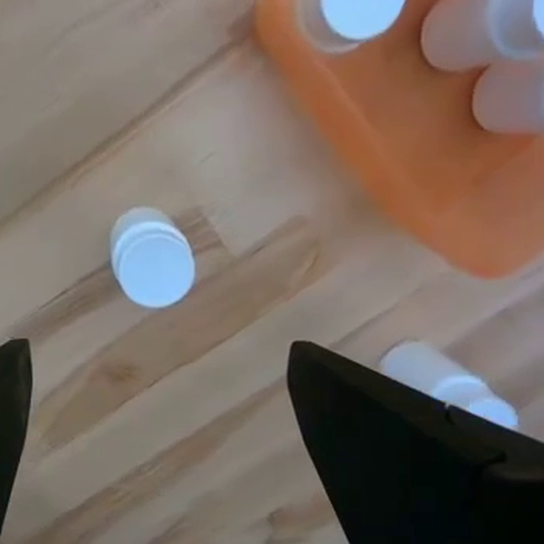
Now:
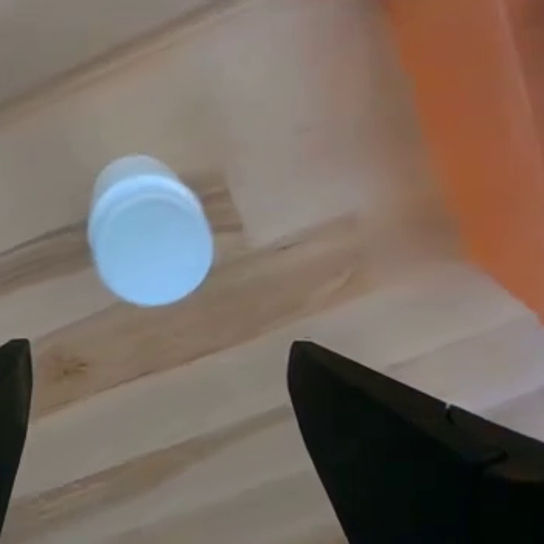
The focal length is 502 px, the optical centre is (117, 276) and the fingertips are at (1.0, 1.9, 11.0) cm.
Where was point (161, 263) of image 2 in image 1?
[163, 277]
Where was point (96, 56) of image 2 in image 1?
[92, 150]
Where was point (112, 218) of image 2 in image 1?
[124, 257]
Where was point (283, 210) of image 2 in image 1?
[250, 224]
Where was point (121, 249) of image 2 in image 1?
[136, 277]
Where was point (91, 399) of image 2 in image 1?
[143, 394]
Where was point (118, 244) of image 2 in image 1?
[133, 274]
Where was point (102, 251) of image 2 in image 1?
[124, 281]
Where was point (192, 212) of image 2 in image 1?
[177, 241]
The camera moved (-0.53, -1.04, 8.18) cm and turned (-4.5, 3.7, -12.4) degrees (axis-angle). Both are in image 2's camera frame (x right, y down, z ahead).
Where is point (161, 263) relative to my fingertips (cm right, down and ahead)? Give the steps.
In image 1: (163, 277)
Lens distortion: small
With the camera's turn undone = (163, 277) rotated by (4.5, -3.7, 12.4) degrees = (134, 244)
Shift in x = 134 − 161 = -27 px
Pixels from centre = 134 − 117 = 17 px
Depth = (focal length × move right − pixels from centre × move ahead) ÷ shift = (502 × (-0.53) − 17 × 8.18) ÷ (-27) = (-266.06 − 139.06) ÷ (-27) = -405.12 ÷ (-27) = 15.0 cm
Right of the camera = (x − centre x) × depth ÷ focal length = (161 − 117) × 15.0 ÷ 502 = 1.3 cm
Down from the camera = (y − centre y) × depth ÷ focal length = (263 − 276) × 15.0 ÷ 502 = -0.4 cm
Offset = (right, down, depth) − fingertips = (1.3, -0.4, 15.0) − (1.0, 1.9, 11.0) = (0.3, -2.3, 4.0) cm
Between the fingers? no
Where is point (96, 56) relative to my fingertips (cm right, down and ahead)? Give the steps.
In image 1: (92, 150)
Lens distortion: small
With the camera's turn undone = (92, 150) rotated by (4.5, -3.7, 12.4) degrees = (91, 101)
Shift in y = 101 − 56 = 45 px
Pixels from centre = 101 − 276 = -175 px
Depth = (focal length × move down − pixels from centre × move ahead) ÷ shift = (502 × (-1.04) − (-175) × 8.18) ÷ 45 = (-522.08 − (-1431.5)) ÷ 45 = 909.42 ÷ 45 = 20.2 cm
Right of the camera = (x − centre x) × depth ÷ focal length = (96 − 117) × 20.2 ÷ 502 = -0.8 cm
Down from the camera = (y − centre y) × depth ÷ focal length = (56 − 276) × 20.2 ÷ 502 = -8.9 cm
Offset = (right, down, depth) − fingertips = (-0.8, -8.9, 20.2) − (1.0, 1.9, 11.0) = (-1.8, -10.8, 9.2) cm
Between the fingers? no
